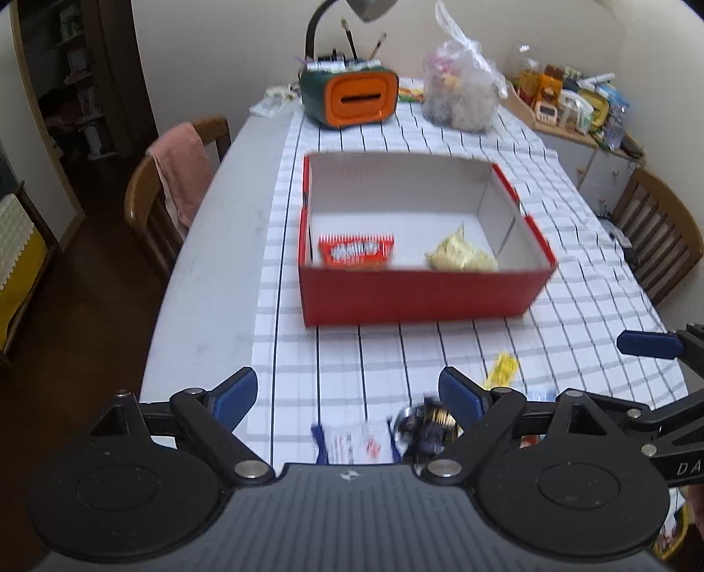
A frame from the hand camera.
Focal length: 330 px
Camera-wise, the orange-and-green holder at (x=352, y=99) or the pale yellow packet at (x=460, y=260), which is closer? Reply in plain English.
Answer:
Of the orange-and-green holder at (x=352, y=99) and the pale yellow packet at (x=460, y=260), the lower depth value goes to the pale yellow packet.
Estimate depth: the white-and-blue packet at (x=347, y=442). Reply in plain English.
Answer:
The estimated depth of the white-and-blue packet at (x=347, y=442) from the camera is 288 millimeters.
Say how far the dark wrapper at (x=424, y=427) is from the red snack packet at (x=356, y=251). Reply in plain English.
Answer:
From the dark wrapper at (x=424, y=427) to the red snack packet at (x=356, y=251) it is 228 millimeters.
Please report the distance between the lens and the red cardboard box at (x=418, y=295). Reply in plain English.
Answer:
The distance from the camera to the red cardboard box at (x=418, y=295) is 333 millimeters.
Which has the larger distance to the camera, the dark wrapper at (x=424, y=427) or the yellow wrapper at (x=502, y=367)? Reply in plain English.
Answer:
For the dark wrapper at (x=424, y=427) versus the yellow wrapper at (x=502, y=367), the deeper object is the yellow wrapper.
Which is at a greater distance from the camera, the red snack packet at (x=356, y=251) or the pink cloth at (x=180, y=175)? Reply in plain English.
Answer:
In this photo, of the red snack packet at (x=356, y=251) and the pink cloth at (x=180, y=175), the more distant one is the pink cloth.
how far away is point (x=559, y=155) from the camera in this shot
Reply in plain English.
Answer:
Measured from the camera, point (x=559, y=155) is 837 millimeters away.
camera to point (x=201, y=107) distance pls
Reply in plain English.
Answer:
From the lens, point (x=201, y=107) is about 985 millimeters away.
